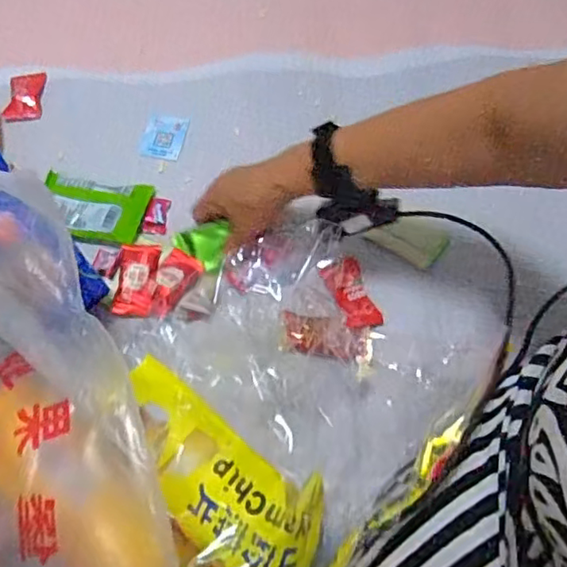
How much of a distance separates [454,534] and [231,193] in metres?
0.31

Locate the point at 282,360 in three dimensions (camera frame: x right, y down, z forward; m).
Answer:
(-0.001, 0.065, 0.553)

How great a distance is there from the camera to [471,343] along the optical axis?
55.7 cm

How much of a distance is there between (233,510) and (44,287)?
0.666ft

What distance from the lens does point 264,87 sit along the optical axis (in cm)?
69.4

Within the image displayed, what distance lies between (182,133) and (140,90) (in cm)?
9.3

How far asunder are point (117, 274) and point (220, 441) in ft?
0.68

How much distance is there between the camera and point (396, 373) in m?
0.55

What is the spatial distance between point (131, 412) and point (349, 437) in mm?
217

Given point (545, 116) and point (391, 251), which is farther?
point (391, 251)

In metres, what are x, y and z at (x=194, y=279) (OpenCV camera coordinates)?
(-0.088, -0.008, 0.583)

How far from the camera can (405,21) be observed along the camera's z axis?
1.02m

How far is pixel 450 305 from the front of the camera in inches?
22.84

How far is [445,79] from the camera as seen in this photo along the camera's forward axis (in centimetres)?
71.7

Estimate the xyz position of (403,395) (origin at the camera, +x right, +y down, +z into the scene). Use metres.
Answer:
(0.103, 0.091, 0.542)

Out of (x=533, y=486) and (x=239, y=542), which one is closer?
(x=533, y=486)

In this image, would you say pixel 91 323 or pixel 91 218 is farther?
pixel 91 218

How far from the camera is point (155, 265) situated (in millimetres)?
585

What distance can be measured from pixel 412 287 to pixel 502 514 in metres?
0.23

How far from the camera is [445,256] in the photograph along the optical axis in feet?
1.98

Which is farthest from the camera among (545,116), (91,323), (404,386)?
(404,386)

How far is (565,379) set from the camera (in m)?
0.31

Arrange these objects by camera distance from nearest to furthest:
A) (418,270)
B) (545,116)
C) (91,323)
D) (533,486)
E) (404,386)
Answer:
1. (533,486)
2. (545,116)
3. (91,323)
4. (404,386)
5. (418,270)
